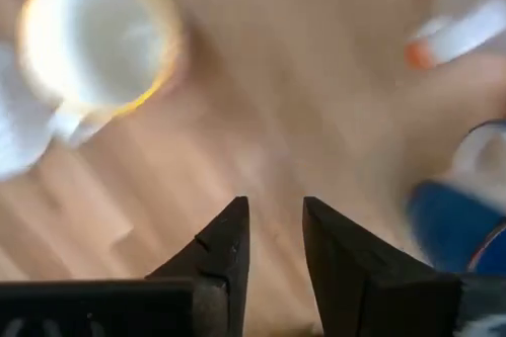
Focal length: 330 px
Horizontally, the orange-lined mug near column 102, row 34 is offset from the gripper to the left.
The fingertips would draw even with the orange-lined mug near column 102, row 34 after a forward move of 115 millimetres.
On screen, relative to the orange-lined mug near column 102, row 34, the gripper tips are lower.
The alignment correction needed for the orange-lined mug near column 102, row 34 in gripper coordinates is 98 millimetres left and 54 millimetres up.
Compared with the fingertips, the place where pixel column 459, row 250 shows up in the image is lower.
